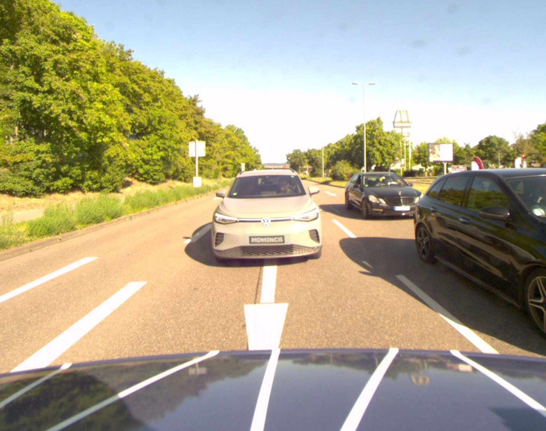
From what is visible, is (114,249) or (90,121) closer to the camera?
(114,249)

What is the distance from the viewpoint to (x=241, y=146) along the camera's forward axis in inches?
2965

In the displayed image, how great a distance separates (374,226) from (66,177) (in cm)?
1869

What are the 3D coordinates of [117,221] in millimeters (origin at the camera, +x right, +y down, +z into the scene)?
(-5317, 156, 12100)

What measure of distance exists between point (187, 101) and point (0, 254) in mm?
39871

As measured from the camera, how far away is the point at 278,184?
23.4 ft

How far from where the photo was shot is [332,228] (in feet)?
33.3

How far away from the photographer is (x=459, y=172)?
6210cm

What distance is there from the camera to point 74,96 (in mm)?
14802

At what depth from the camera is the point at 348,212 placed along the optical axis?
13.8 m

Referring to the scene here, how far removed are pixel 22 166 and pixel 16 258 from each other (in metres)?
9.55

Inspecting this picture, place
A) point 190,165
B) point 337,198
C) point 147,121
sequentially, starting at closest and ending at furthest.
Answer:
point 337,198
point 147,121
point 190,165

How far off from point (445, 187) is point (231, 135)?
73.2 meters

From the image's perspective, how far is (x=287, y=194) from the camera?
6706 mm

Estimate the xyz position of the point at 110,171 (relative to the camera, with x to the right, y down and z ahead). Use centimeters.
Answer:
(-935, -256, 1999)

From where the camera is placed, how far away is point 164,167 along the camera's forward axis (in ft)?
99.3

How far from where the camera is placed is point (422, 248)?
225 inches

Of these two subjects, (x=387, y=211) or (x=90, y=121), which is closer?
(x=387, y=211)

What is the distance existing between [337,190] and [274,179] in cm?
2101

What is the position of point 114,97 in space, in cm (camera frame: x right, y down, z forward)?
(-774, -581, 1660)

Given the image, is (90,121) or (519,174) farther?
(519,174)

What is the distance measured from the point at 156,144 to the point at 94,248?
2156 centimetres

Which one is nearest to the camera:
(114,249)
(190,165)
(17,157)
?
(114,249)
